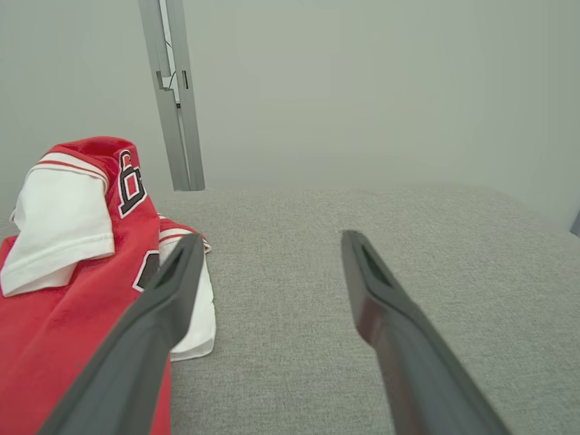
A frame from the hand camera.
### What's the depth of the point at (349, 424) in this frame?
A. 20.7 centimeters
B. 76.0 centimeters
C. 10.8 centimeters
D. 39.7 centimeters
A

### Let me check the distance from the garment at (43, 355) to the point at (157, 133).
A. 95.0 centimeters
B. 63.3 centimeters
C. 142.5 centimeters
B

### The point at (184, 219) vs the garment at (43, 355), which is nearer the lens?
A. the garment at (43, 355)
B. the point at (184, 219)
A

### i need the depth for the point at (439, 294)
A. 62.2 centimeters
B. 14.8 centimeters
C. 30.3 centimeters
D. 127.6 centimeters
C

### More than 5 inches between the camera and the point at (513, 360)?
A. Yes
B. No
A

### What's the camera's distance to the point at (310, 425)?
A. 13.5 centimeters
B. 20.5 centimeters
B

